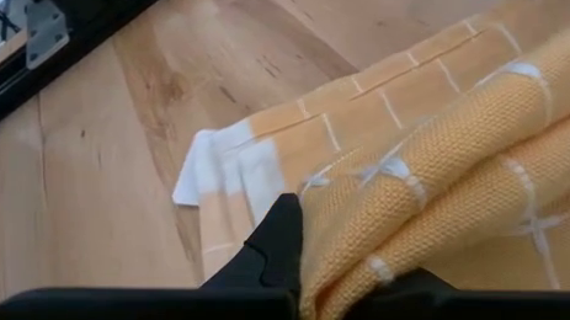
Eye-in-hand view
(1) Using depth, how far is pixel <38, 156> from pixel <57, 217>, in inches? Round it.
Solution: 3 in.
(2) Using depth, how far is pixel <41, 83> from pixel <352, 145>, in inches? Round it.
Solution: 13 in.
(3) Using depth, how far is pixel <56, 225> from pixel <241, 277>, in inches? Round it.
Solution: 10 in.
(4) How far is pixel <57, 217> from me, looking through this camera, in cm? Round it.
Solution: 27 cm.
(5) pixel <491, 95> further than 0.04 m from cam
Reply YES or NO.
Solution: YES.
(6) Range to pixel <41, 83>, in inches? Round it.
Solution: 15 in.
